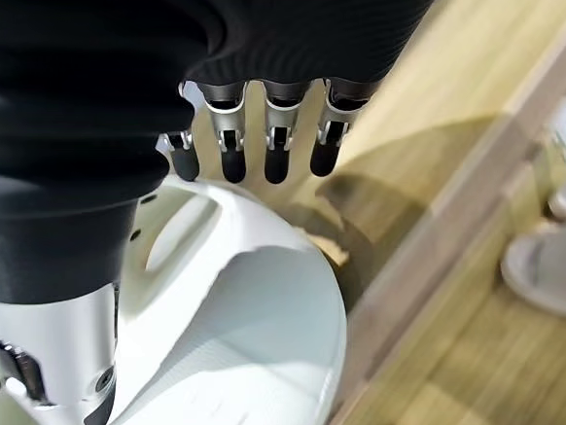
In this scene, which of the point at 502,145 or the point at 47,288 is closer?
the point at 47,288

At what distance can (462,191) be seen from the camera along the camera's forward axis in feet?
0.613

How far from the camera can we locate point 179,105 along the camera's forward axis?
6.1cm

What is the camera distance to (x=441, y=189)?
0.603ft

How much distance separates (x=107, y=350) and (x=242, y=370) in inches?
2.06

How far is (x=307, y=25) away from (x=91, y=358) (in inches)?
3.57

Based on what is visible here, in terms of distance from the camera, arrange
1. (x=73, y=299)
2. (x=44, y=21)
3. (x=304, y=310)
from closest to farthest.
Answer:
(x=44, y=21) → (x=73, y=299) → (x=304, y=310)

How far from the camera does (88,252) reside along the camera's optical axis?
0.059 meters

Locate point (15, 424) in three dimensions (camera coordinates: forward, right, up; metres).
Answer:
(0.129, -0.126, -0.100)

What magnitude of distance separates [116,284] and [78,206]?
0.080 ft

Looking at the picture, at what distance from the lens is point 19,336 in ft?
0.194

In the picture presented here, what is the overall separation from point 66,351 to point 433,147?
202mm

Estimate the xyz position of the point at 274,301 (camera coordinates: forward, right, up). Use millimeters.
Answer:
(121, -3, -35)

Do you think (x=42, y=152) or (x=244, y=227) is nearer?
(x=42, y=152)

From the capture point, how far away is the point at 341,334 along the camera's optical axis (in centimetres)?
12.2

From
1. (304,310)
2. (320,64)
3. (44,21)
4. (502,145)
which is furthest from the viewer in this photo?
(502,145)

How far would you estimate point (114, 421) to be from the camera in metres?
0.113

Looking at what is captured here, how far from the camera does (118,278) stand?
69 millimetres

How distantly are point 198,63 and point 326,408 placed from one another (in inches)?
4.55

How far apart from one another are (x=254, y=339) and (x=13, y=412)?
0.125 m

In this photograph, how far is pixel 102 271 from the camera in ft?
0.207

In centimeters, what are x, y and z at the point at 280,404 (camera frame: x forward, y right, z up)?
(10.5, -0.1, -6.8)
